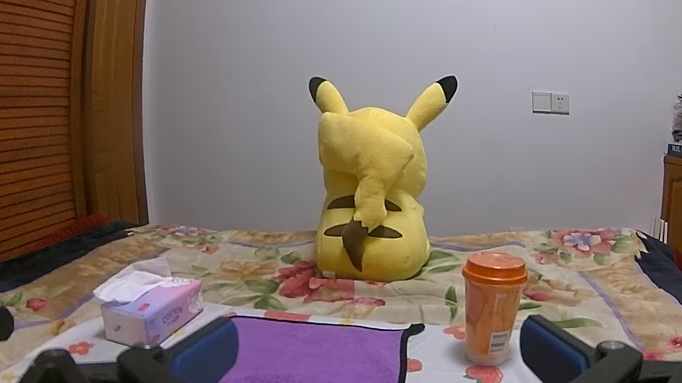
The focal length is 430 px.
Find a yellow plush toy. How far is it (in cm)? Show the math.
Position in the image: (371, 235)
Edges: (383, 109), (384, 281)
Apparent size = sqrt((384 - 383)^2 + (281 - 109)^2) = 172 px
Real size: about 36.2 cm
Depth = focal length * real size / apparent size = 430 * 36.2 / 172 = 90.5 cm
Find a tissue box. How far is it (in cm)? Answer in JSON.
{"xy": [146, 321], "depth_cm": 50.7}
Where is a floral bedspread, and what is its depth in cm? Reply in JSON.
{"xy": [586, 282], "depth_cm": 84.3}
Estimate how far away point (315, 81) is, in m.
1.028
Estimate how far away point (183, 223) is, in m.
2.053
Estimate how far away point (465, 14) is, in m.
1.704
